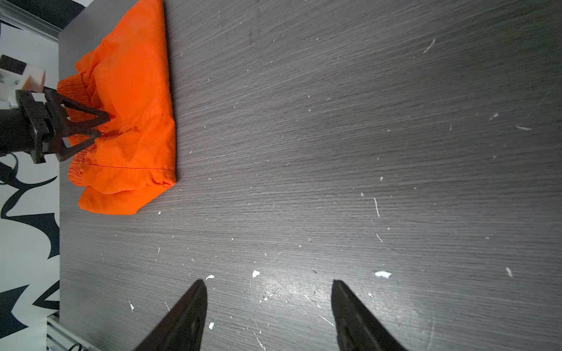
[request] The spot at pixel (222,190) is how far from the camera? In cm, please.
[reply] 27cm
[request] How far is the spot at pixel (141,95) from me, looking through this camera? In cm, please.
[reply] 33cm
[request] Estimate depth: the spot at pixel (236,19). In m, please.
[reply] 0.26m
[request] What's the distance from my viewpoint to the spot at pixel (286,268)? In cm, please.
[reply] 22cm
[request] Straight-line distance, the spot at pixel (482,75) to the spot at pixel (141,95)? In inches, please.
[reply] 17in
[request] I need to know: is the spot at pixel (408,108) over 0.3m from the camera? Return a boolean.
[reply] False
